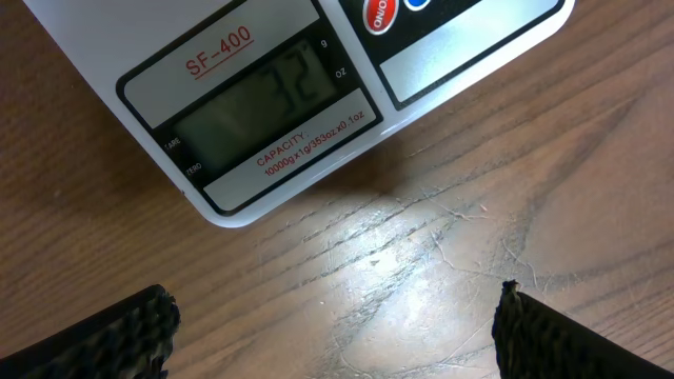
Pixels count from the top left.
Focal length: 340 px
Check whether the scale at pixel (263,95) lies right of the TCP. no
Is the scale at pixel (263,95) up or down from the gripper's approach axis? For pointing at the scale at pixel (263,95), the required vertical shift in the end effector's frame is up.
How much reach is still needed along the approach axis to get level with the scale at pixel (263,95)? Measured along the approach axis, the fingertips are short of the scale at pixel (263,95) by 4.3 centimetres.
